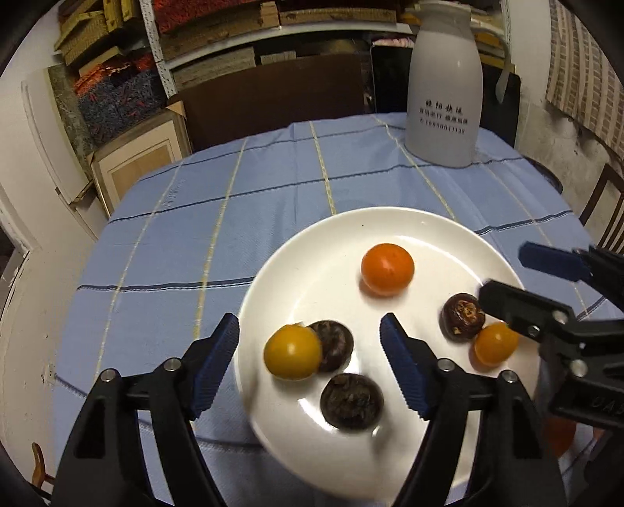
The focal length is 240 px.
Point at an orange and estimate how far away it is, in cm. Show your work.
Location: (386, 265)
Edges: (368, 250), (405, 287)
Apparent size = √((405 − 368)² + (287 − 250)²) = 52 px
Actual size ≈ 4.2 cm
Depth = focal length × actual size / apparent size = 240 × 4.2 / 52 = 19.4 cm
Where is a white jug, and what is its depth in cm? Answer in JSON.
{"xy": [445, 90], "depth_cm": 25.2}
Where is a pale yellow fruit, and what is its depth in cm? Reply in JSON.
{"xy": [293, 353], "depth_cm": 13.3}
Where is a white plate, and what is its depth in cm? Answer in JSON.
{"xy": [308, 282], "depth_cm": 21.8}
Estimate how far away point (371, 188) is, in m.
0.32
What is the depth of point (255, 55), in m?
0.78
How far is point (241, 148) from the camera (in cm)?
47.2
